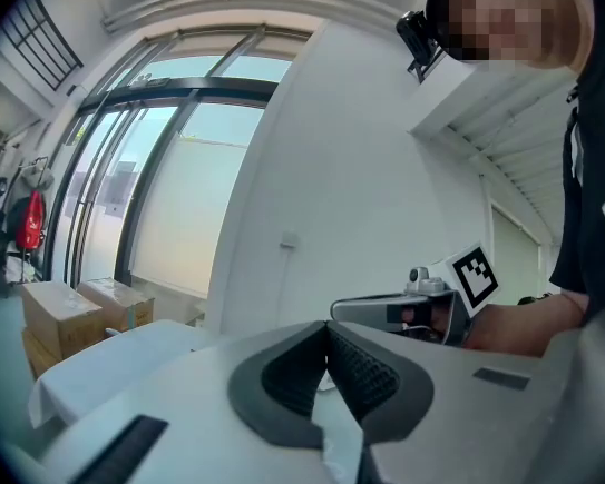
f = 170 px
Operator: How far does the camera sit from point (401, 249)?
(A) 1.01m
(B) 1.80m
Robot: A
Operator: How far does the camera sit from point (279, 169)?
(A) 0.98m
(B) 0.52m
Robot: A
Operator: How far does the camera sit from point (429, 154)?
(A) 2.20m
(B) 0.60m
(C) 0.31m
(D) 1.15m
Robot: D
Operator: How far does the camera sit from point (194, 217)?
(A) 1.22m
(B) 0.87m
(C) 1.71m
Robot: A
